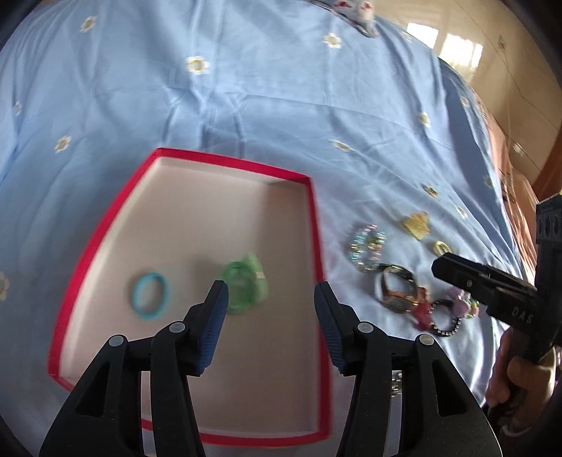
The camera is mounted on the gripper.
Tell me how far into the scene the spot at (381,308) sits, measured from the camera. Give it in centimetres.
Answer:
19.3 centimetres.
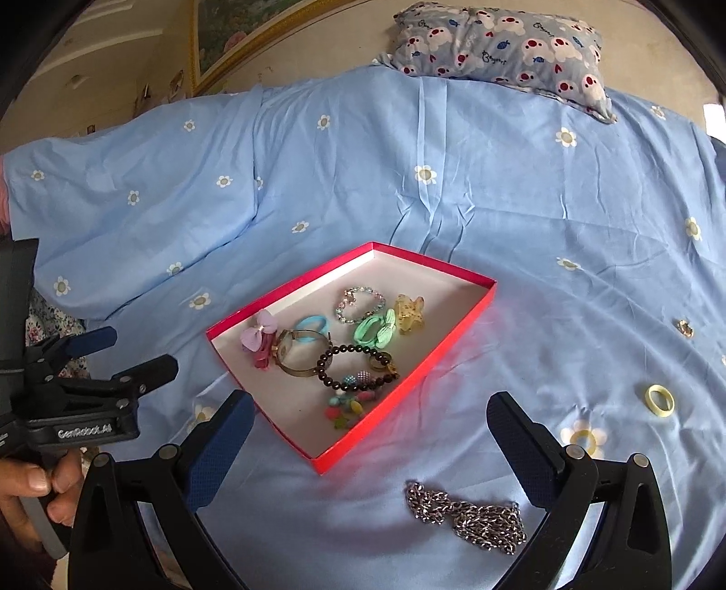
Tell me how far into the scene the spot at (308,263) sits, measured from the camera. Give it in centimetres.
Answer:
49.2 centimetres.
